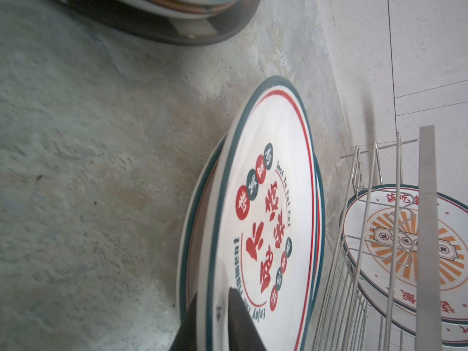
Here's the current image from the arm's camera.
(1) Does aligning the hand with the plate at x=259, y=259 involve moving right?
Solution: yes
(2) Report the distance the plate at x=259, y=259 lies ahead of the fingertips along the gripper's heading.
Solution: about 4 cm
